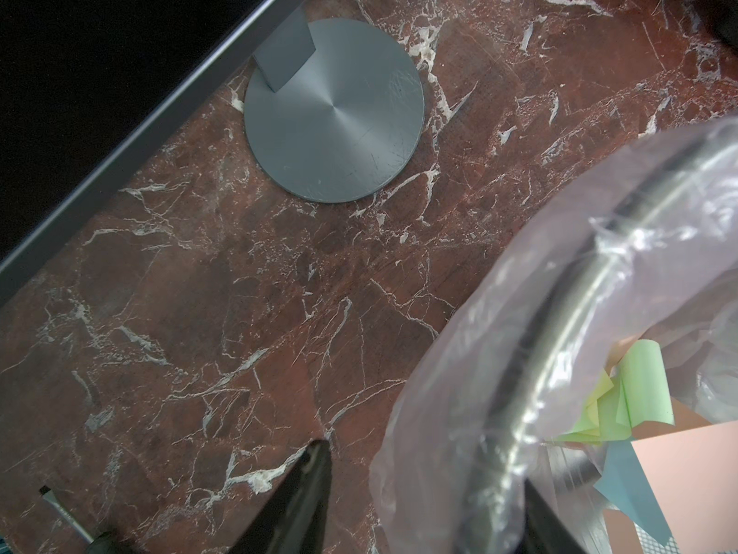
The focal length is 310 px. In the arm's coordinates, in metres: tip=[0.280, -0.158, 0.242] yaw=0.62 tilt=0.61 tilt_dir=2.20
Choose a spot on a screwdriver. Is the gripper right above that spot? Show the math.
Screwdriver: at (67, 514)
Going straight down, the gripper lands at: (405, 359)
Gap right in the image ≈ -0.339 m
Gap up in the image ≈ -0.140 m
Image right, in the arm's axes = (cos(yaw), sin(yaw)) = (cos(0.62), sin(0.62)) = (0.814, 0.581)
Image up, in the arm's axes = (-sin(yaw), cos(yaw)) = (-0.581, 0.814)
Move = gap right × image right + gap up × image up = -0.339 × (0.814, 0.581) + (-0.140) × (-0.581, 0.814) = (-0.195, -0.311) m
Target = tip + move = (0.280, -0.158) + (-0.195, -0.311) = (0.085, -0.469) m
Distance to move = √((-0.195)² + (-0.311)²) = 0.367 m
Lined up (within 0.02 m)? 0.367 ≥ 0.02, so no
